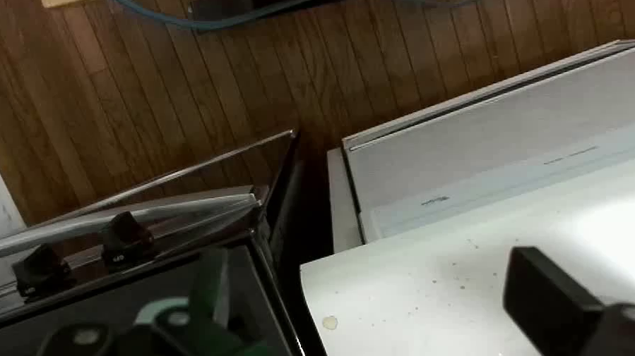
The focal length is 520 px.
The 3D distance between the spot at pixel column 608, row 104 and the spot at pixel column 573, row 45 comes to 0.62 metres.
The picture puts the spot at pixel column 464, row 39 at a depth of 1.26 metres.
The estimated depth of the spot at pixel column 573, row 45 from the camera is 1.26 metres.
